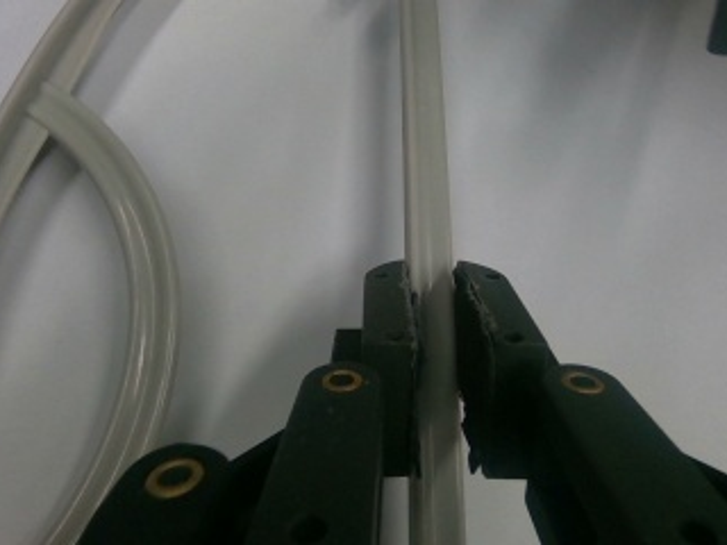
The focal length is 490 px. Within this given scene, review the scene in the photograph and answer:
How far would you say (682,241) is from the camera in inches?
5.89

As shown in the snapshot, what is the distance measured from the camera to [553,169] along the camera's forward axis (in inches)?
5.96

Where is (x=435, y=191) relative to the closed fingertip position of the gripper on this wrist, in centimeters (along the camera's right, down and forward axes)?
(0.2, -2.7, 0.7)

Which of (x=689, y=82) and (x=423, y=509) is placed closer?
(x=423, y=509)

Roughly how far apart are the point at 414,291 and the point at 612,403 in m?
0.048

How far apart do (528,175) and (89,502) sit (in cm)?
13.4

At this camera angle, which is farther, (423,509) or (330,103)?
(330,103)

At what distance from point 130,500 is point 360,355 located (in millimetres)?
39

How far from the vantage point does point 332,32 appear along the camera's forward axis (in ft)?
0.511

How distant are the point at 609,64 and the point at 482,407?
0.152 metres

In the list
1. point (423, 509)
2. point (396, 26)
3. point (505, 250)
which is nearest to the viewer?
point (423, 509)

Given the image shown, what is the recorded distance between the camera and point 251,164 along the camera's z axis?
0.134 m

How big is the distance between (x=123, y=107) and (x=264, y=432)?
0.085 meters

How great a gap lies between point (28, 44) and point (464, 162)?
4.59 inches

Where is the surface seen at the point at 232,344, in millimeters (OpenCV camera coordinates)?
(-25, 14, 98)

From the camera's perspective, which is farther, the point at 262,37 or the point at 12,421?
the point at 262,37

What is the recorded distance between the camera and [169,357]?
0.093 m

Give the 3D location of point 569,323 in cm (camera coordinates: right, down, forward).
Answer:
(5.7, 1.4, 13.3)

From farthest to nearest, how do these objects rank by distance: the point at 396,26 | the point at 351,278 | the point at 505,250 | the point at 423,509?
the point at 396,26 > the point at 505,250 > the point at 351,278 > the point at 423,509

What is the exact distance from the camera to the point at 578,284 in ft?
0.452

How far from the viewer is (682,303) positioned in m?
0.141

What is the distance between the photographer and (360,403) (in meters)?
0.064

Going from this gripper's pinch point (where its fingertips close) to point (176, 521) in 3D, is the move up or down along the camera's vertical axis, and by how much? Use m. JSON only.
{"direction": "down", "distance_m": 0.018}

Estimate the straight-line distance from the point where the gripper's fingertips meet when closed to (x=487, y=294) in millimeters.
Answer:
28

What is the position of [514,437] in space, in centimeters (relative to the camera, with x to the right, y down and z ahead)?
(2.3, 2.5, 7.4)

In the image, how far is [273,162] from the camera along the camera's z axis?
135mm

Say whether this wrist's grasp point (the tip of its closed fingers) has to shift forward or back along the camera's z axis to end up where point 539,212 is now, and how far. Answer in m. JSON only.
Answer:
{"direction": "forward", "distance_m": 0.032}
